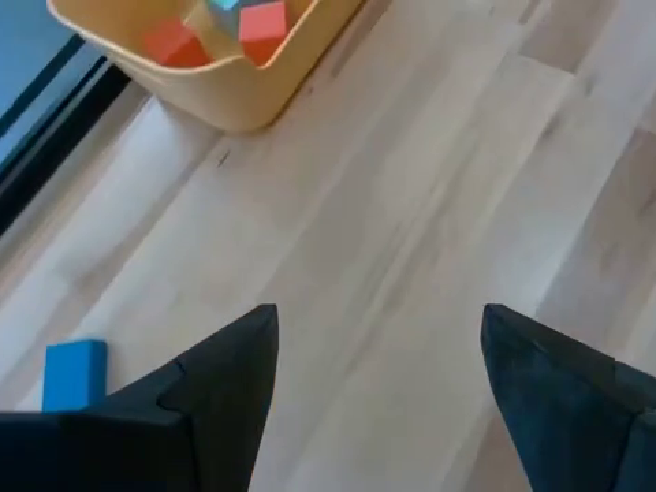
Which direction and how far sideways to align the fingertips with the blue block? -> left: 16.0cm
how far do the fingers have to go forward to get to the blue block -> about 11.1cm
